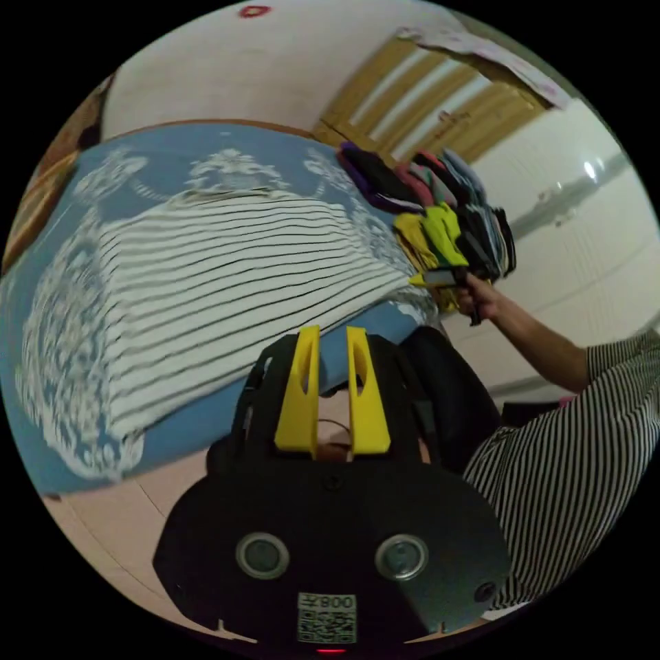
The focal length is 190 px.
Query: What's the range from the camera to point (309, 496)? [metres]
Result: 0.044
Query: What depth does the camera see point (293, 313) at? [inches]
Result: 15.0
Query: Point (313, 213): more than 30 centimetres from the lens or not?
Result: Yes.
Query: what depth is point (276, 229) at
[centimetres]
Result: 43.1
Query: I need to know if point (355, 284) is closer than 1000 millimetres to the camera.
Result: Yes.
